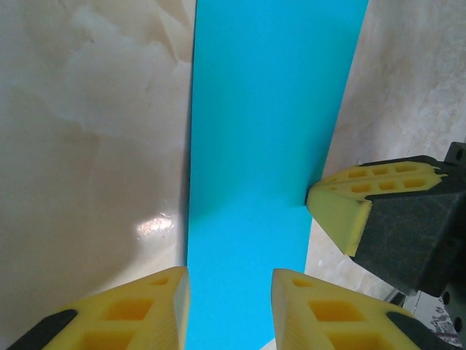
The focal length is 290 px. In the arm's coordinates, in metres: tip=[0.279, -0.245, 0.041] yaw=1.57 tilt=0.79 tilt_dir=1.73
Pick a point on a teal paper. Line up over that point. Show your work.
Teal paper: at (272, 60)
Going straight down, the gripper lands at: (181, 248)
Error right in the image ≈ 0.048 m
Error up in the image ≈ 0.069 m
Image right, in the arm's axes = (cos(yaw), sin(yaw)) = (cos(1.57), sin(1.57)) = (0.001, 1.000)
Image up, in the arm's axes = (-sin(yaw), cos(yaw)) = (-1.000, 0.001)
Move = error right × image right + error up × image up = 0.048 × (0.001, 1.000) + 0.069 × (-1.000, 0.001) = (-0.069, 0.048) m
New position = tip + move = (0.279, -0.245) + (-0.069, 0.048) = (0.210, -0.197) m
Distance to move = √((-0.069)² + 0.048²) = 0.084 m
Lined up before moving (within 0.02 m)? 0.084 ≥ 0.02, so no
